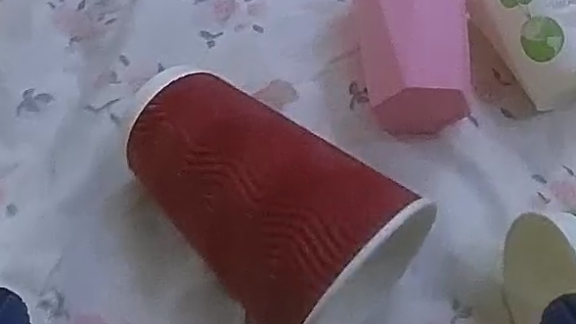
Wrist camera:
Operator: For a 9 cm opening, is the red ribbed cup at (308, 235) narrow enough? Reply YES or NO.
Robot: YES
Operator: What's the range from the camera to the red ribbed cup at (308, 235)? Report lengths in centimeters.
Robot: about 21 cm
